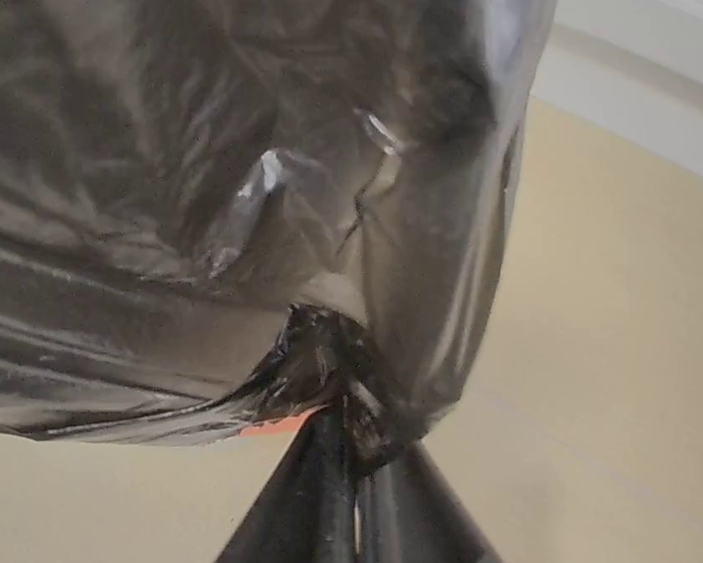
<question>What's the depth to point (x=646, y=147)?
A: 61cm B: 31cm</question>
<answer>B: 31cm</answer>
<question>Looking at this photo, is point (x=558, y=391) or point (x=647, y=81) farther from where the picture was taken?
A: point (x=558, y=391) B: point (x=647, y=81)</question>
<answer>B: point (x=647, y=81)</answer>
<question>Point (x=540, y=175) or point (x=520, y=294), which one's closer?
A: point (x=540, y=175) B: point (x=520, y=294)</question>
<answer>B: point (x=520, y=294)</answer>
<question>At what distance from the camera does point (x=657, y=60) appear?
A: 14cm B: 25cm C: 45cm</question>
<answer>B: 25cm</answer>
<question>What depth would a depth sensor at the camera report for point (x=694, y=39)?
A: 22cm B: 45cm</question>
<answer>A: 22cm</answer>
